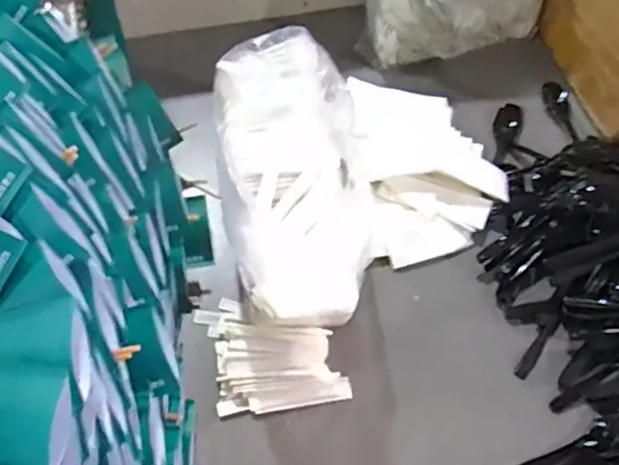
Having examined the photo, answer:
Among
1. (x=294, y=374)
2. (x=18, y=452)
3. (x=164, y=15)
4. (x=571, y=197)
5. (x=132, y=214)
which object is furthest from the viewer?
(x=164, y=15)

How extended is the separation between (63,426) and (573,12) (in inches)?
29.34

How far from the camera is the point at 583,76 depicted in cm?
79.6

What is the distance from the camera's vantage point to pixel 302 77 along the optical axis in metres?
0.588

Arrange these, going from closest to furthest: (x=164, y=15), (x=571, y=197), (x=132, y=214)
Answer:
(x=132, y=214), (x=571, y=197), (x=164, y=15)

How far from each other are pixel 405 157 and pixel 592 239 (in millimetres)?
211

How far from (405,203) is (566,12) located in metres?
0.353

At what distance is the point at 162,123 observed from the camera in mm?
644

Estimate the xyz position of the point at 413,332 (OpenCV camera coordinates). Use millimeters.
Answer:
(105, 101, 630)

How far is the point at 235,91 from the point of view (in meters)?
0.580

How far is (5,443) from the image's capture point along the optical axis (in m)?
0.390

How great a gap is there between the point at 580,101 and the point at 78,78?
24.12 inches

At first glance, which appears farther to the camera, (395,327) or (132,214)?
(395,327)

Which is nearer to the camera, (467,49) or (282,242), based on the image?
(282,242)

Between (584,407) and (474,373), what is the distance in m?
0.103

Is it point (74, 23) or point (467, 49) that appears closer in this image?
point (74, 23)

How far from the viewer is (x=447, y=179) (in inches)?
27.24

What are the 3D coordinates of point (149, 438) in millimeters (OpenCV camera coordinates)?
(-124, 160, 471)

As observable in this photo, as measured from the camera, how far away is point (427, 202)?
0.684 meters

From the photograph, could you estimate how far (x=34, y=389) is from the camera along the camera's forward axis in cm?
39.1

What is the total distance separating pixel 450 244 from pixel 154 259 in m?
0.321

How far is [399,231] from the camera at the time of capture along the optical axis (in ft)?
2.190

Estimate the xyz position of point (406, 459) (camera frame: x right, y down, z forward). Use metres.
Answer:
(0.089, 0.207, 0.568)
